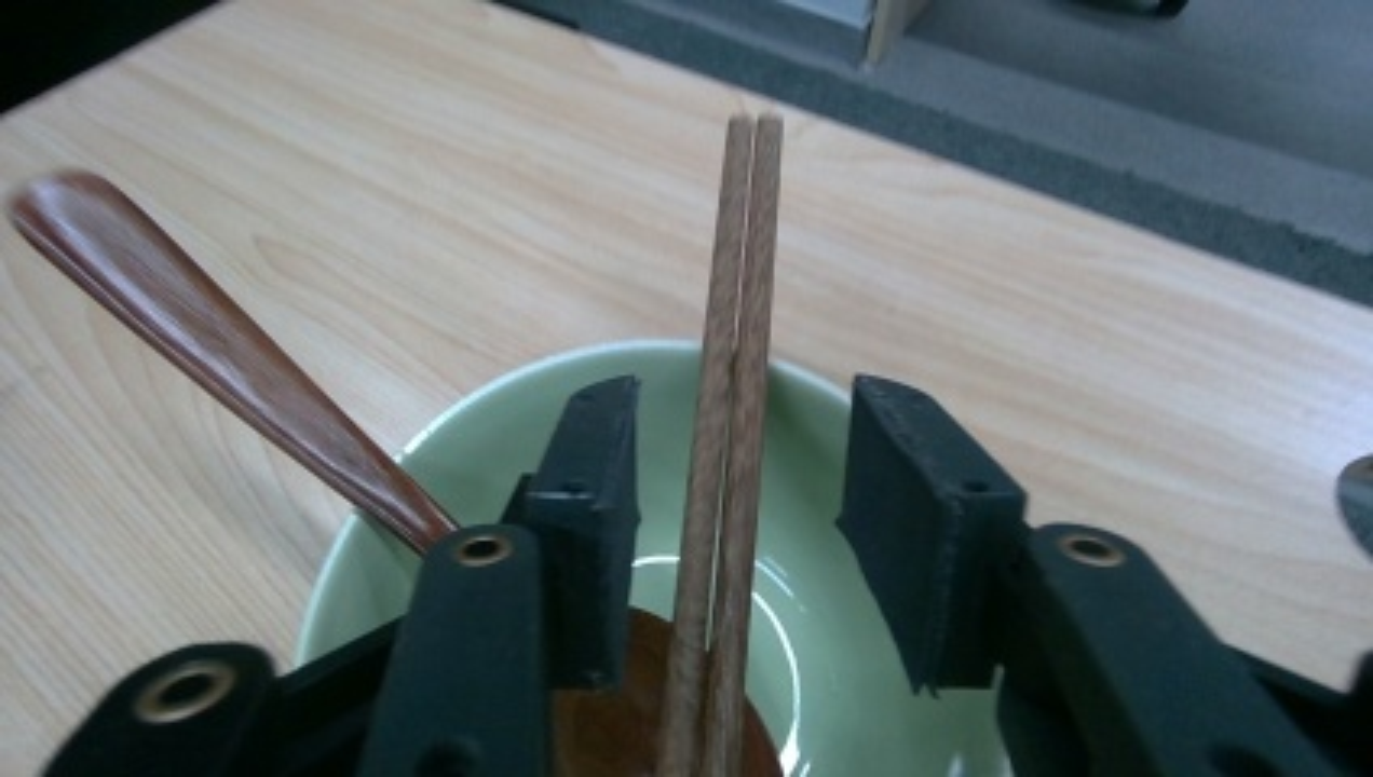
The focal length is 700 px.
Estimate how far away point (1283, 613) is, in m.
0.188
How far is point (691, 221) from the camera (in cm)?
27.4
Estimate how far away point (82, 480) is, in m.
0.212
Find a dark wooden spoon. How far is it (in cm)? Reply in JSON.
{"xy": [208, 348], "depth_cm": 12.5}
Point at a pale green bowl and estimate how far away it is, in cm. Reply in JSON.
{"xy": [487, 396], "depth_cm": 14.7}
